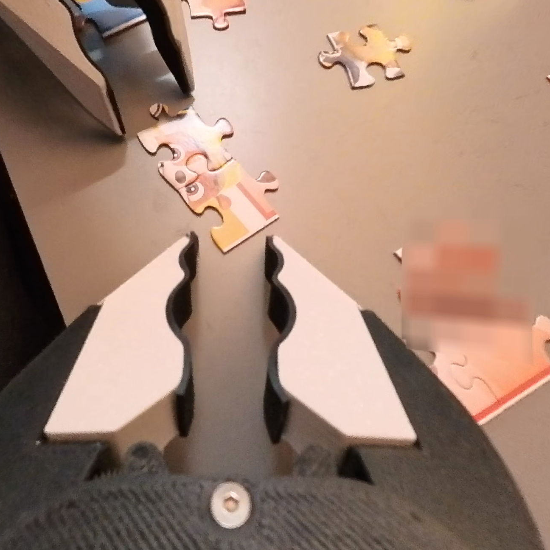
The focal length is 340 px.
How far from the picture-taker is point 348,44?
0.653 feet

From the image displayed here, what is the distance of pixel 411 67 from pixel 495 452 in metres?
0.20

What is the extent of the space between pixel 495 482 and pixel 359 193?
13.6 cm

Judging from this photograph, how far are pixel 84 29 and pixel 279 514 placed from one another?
0.24 metres

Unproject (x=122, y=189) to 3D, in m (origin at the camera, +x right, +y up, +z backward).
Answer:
(-0.075, 0.042, -0.155)

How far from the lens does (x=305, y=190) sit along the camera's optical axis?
0.17 meters

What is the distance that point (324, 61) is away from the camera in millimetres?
193

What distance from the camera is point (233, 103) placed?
178 millimetres

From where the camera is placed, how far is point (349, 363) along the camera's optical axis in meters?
0.08

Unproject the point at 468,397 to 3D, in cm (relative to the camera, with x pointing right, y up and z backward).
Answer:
(7.9, -5.1, -15.8)

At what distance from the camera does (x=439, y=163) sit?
0.19 metres

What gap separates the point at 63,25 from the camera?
12.0cm

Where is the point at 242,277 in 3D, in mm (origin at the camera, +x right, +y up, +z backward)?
(-16, -1, -155)

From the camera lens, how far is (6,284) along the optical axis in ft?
0.49

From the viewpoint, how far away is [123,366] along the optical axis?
0.07 m

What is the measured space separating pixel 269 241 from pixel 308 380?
0.216ft
